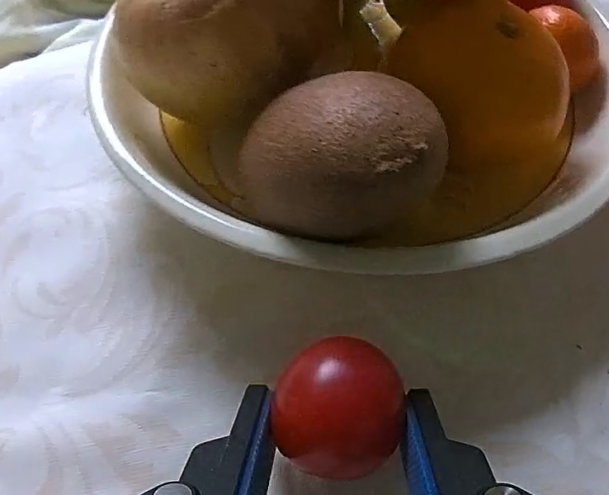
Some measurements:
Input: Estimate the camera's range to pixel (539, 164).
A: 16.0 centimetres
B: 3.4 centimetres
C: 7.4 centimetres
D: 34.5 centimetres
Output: A
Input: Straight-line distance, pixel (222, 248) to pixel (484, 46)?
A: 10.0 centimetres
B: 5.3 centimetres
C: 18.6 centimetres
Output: A
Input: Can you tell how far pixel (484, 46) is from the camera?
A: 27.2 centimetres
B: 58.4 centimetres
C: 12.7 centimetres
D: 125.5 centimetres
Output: C
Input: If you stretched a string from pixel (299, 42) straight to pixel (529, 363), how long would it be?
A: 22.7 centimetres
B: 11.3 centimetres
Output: B
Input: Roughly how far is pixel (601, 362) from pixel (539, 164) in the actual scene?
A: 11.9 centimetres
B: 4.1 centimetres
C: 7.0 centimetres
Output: C
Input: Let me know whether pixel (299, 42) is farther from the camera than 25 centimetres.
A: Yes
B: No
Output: B
